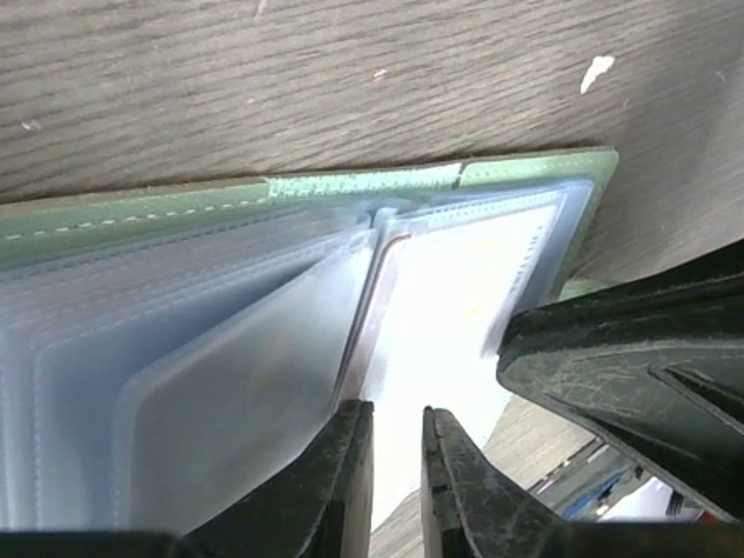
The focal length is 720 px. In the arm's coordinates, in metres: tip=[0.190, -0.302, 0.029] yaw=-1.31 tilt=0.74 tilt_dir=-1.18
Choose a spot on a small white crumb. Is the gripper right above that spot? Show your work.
Small white crumb: at (603, 64)
Where the gripper would land: (357, 383)
Error right in the image ≈ 0.072 m
Error up in the image ≈ 0.049 m
Image right, in the arm's axes = (cos(yaw), sin(yaw)) = (cos(-1.31), sin(-1.31)) = (0.258, -0.966)
Image up, in the arm's axes = (-sin(yaw), cos(yaw)) = (0.966, 0.258)
Move = error right × image right + error up × image up = 0.072 × (0.258, -0.966) + 0.049 × (0.966, 0.258) = (0.066, -0.057) m
Goal = tip + move = (0.190, -0.302) + (0.066, -0.057) = (0.256, -0.359) m
Distance to move = √(0.066² + (-0.057)²) = 0.087 m
Lined up (within 0.02 m)? 0.087 ≥ 0.02, so no
